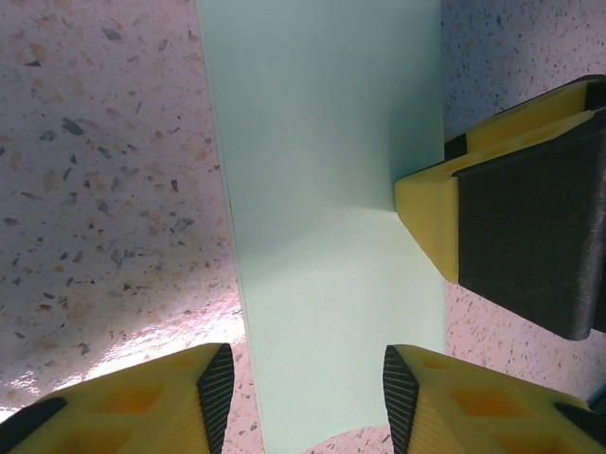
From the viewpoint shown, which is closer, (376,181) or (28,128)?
(28,128)

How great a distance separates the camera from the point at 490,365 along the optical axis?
0.222 meters

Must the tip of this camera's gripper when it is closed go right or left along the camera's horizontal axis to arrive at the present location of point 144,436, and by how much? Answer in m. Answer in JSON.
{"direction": "left", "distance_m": 0.024}

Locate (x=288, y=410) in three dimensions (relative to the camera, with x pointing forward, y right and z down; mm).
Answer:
(146, -6, 73)

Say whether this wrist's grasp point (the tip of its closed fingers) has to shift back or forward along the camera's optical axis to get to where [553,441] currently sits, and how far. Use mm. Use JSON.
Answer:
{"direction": "back", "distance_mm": 39}

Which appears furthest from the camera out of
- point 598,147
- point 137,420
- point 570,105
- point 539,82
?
point 539,82

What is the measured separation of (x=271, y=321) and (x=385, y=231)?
6.1 centimetres

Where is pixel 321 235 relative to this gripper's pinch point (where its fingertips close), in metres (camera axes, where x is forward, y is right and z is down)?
(0.046, 0.006, -0.031)

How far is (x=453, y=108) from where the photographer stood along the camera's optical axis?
16.9cm

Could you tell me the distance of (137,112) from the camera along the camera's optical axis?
0.102 m

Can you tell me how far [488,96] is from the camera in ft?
0.594

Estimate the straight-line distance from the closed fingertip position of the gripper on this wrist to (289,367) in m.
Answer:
0.054

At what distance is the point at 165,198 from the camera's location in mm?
109

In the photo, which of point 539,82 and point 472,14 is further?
point 539,82

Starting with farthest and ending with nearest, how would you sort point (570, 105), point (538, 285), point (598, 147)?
point (570, 105), point (538, 285), point (598, 147)

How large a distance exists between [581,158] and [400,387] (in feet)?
0.217

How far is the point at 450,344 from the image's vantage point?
196mm

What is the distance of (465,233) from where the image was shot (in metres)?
0.108

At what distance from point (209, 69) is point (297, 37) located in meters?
0.034

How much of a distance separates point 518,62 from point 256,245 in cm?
17.0

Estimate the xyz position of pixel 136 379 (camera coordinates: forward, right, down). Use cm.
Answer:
(7.0, -3.2, 2.9)

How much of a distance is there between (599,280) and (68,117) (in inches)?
5.63

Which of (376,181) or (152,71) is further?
(376,181)

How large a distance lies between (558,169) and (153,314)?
4.60 inches

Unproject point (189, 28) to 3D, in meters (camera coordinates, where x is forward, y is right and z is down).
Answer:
(0.105, -0.033, -0.057)

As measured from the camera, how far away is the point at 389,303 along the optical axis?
6.50 inches

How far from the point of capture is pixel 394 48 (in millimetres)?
145
